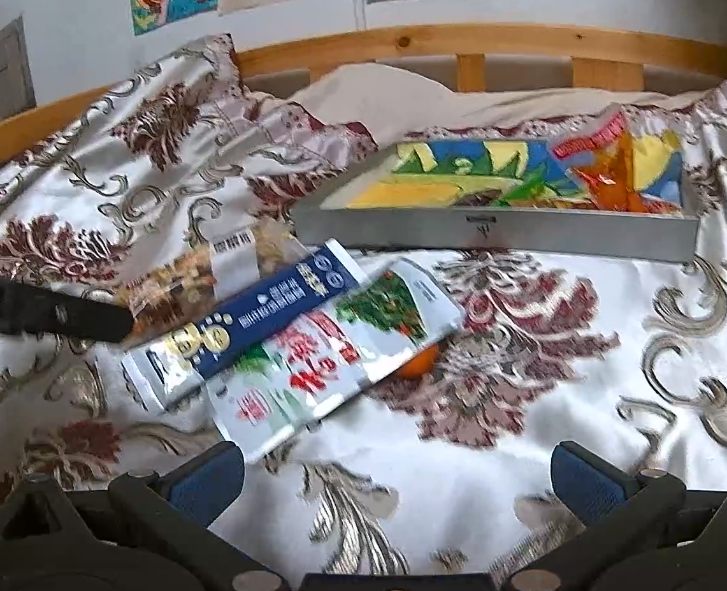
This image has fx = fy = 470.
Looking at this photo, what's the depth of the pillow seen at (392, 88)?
700 mm
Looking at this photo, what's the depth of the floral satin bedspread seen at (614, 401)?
211 mm
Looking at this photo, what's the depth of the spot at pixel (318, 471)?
185 mm
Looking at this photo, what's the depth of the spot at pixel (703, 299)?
262 mm
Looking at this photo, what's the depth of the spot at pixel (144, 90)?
606 mm
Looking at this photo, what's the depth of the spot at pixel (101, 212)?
481 mm
